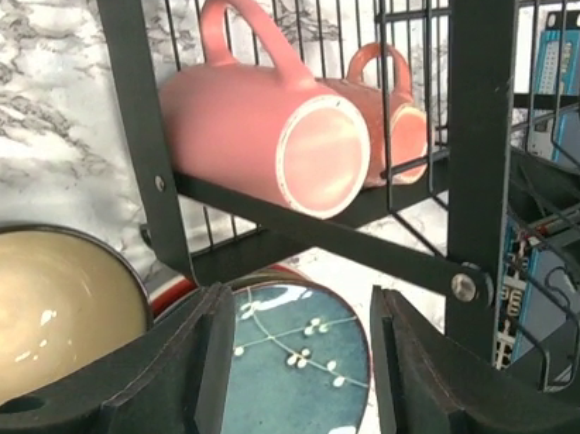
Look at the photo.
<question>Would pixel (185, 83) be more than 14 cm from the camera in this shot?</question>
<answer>yes</answer>
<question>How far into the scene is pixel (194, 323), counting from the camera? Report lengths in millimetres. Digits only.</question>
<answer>114</answer>
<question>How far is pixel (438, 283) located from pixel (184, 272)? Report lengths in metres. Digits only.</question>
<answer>0.180</answer>
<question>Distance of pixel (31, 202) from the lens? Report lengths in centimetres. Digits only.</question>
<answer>30.6</answer>
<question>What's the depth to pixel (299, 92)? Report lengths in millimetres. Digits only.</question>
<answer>249</answer>
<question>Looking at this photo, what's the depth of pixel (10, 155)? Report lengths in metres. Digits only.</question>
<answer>0.295</answer>
